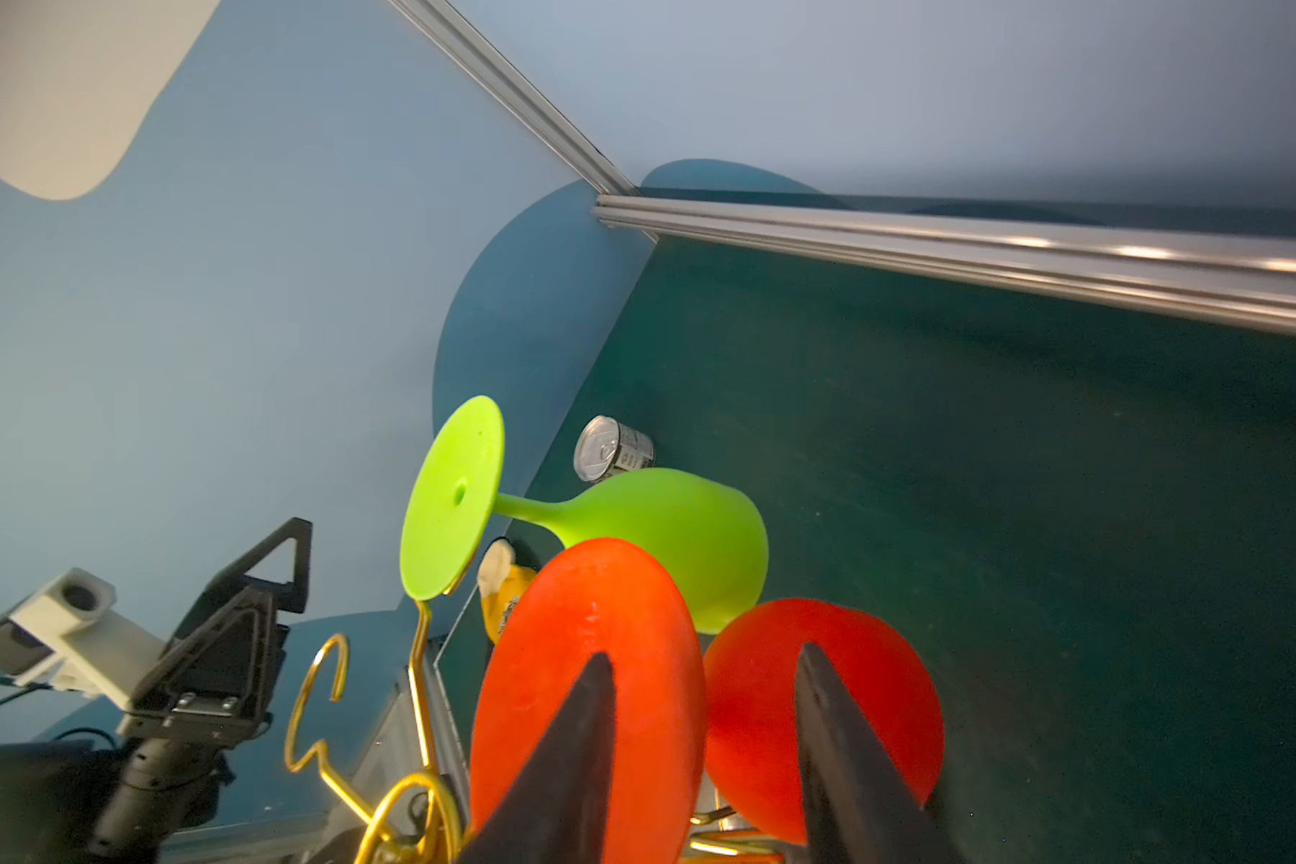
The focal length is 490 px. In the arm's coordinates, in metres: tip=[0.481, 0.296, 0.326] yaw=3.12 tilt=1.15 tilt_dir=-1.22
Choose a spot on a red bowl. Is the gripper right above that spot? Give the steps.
Red bowl: pixel (883, 697)
Where the gripper would land: (695, 673)
Offset right in the image: about -0.002 m
Offset up in the image: about -0.002 m
Image right, in the arm's axes = (cos(yaw), sin(yaw)) = (cos(3.12), sin(3.12)) = (-1.000, 0.022)
Image up, in the arm's axes = (-sin(yaw), cos(yaw)) = (-0.022, -1.000)
Move = offset right * image right + offset up * image up = -0.002 * (-1.000, 0.022) + (-0.002) * (-0.022, -1.000) = (0.002, 0.002) m
Target = tip + move = (0.481, 0.296) + (0.002, 0.002) = (0.483, 0.298) m
Distance to move = sqrt(0.002^2 + 0.002^2) = 0.003 m
Lined up (within 0.02 m)? 0.003 < 0.02, so yes
